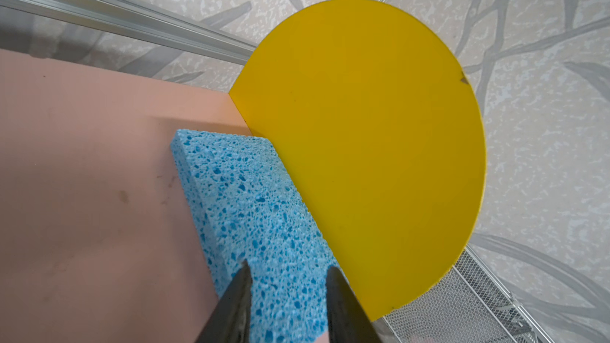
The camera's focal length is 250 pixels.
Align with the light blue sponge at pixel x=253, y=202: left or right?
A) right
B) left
B)

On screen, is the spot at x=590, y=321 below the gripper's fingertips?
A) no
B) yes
B)

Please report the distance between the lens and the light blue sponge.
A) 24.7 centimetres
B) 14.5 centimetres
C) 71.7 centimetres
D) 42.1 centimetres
B)

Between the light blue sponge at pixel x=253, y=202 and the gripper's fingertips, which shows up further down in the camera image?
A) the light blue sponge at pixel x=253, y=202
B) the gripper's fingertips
B)

